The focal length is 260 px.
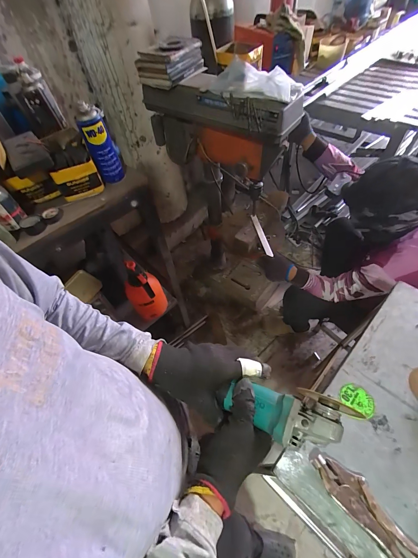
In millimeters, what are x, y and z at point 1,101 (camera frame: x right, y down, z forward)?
(-739, -632, 917)

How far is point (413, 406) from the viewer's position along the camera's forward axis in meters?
0.51

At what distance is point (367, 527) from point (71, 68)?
189.4 cm

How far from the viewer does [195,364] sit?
1.391ft

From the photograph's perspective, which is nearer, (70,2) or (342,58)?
(70,2)

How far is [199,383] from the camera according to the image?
412 mm

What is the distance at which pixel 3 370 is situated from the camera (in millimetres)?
201

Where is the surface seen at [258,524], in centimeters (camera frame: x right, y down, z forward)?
(20.4, 101.1, 106.2)

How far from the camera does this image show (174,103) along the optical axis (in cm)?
97.0

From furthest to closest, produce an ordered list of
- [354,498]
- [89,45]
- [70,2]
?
[89,45] → [70,2] → [354,498]

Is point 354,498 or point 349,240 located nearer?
point 354,498

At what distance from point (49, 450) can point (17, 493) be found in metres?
0.03

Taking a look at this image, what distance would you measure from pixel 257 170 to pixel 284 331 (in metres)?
0.92

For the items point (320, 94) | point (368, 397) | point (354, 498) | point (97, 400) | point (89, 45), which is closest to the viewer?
point (97, 400)

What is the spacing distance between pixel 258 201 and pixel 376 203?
604mm

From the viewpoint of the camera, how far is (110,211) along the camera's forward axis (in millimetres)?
803

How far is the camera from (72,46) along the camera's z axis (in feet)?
3.96

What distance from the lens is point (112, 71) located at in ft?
4.08

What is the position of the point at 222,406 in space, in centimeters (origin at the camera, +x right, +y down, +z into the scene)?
(2.3, 20.9, 42.6)

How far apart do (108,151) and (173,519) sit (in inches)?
30.95

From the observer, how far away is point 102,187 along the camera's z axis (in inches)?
29.66

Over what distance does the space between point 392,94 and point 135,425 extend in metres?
1.81
